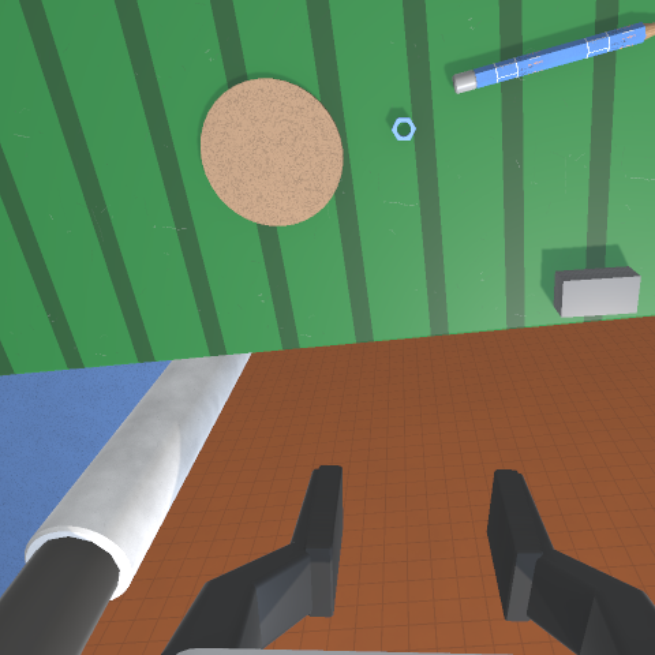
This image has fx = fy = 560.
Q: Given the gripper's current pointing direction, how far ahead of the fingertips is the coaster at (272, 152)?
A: The coaster at (272, 152): 23.3cm.
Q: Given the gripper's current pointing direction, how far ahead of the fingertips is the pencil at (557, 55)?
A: The pencil at (557, 55): 22.6cm.
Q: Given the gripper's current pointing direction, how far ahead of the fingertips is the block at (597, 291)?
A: The block at (597, 291): 21.4cm.
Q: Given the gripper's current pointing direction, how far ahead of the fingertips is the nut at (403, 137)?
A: The nut at (403, 137): 22.9cm.
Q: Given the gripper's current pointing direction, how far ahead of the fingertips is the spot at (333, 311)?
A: The spot at (333, 311): 23.6cm.
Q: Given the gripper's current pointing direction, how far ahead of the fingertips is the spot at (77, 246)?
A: The spot at (77, 246): 23.8cm.
